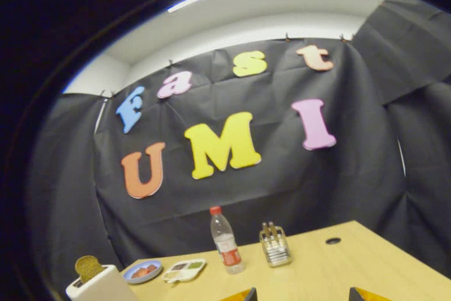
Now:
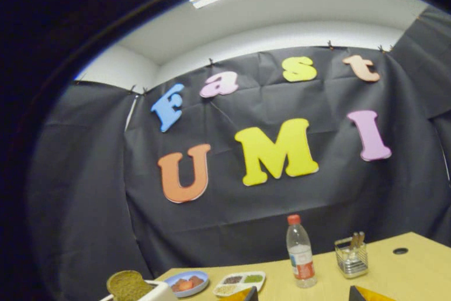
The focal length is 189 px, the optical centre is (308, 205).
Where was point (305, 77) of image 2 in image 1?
[255, 71]
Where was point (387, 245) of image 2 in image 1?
[321, 235]
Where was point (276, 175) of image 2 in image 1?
[221, 167]
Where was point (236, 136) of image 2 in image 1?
[186, 133]
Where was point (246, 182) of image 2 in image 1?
[195, 175]
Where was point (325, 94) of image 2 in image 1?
[272, 87]
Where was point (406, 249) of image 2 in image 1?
[339, 239]
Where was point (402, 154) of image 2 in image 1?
[351, 142]
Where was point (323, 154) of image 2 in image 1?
[266, 145]
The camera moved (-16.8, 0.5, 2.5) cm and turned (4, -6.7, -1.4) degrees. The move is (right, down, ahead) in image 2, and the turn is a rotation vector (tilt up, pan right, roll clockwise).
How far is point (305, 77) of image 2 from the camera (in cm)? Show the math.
Match in image 1: (255, 71)
Lens distortion: too large to triangulate
Estimated depth ~ 81.5 cm
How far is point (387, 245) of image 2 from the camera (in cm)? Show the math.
Match in image 1: (321, 235)
Lens distortion: too large to triangulate
Estimated depth ~ 67.1 cm
